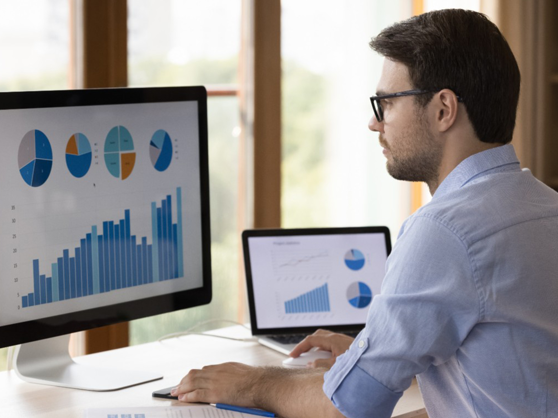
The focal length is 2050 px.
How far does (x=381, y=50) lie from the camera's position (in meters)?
3.08

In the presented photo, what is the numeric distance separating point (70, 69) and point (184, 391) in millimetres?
3038

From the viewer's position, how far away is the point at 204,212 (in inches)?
158

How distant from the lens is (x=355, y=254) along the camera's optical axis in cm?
440

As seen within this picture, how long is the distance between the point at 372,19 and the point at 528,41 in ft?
3.89

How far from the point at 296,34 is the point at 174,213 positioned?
3.77 meters

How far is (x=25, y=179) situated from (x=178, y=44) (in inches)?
135

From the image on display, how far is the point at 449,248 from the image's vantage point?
271 cm

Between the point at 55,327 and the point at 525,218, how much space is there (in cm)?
99

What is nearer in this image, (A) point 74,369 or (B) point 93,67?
(A) point 74,369

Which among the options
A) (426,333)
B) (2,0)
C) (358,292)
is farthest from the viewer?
(2,0)

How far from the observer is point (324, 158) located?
798cm

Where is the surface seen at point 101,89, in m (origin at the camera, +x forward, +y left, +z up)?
(3.53, 0.30, 0.21)

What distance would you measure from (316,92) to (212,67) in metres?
0.92

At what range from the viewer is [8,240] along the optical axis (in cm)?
331

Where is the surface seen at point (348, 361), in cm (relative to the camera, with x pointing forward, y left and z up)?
(279, -9, -21)

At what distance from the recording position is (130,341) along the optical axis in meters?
6.54

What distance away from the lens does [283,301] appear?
429 centimetres

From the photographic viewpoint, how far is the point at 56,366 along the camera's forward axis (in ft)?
11.9

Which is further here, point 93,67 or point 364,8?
point 364,8

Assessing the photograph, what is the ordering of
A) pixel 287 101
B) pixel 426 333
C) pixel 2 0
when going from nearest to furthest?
pixel 426 333 < pixel 2 0 < pixel 287 101

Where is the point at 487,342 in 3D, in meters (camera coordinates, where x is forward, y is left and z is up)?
(2.73, -0.28, -0.18)
